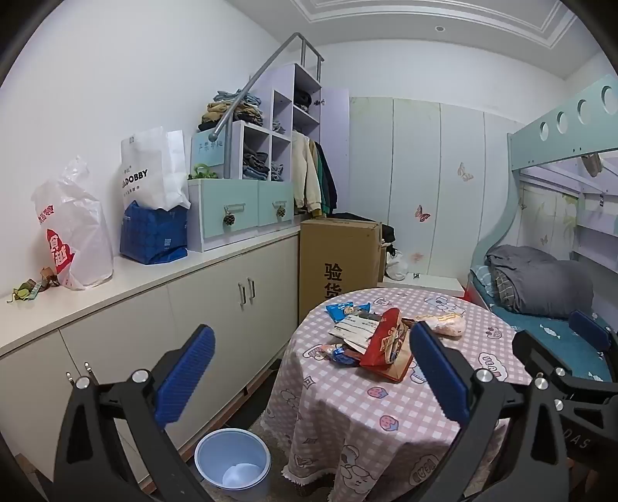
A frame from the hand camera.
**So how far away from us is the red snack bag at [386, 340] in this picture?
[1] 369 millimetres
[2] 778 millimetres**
1

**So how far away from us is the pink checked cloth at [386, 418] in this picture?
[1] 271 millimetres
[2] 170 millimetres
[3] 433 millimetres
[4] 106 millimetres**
1

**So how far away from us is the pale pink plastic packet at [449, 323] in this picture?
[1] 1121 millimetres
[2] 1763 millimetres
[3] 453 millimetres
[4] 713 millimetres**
3

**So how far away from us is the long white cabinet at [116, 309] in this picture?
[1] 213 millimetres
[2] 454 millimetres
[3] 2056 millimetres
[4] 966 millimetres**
2

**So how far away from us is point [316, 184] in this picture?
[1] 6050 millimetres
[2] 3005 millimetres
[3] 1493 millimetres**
3

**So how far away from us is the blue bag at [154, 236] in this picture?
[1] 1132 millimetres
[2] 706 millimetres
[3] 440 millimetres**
2

